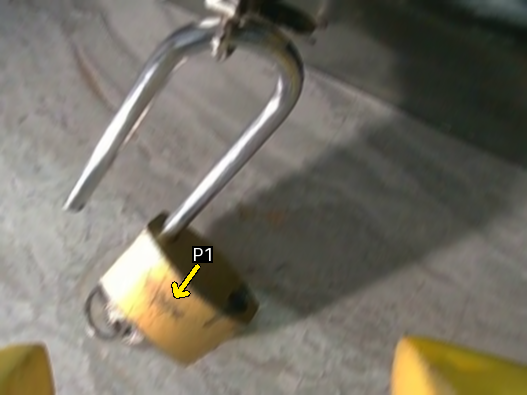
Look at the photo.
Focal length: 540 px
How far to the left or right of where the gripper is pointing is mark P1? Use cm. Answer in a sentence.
The sideways correction needed to align the end effector with mark P1 is 0.9 cm left.
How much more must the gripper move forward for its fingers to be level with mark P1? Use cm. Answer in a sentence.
To be level with mark P1, the gripper must still advance 2.1 cm.
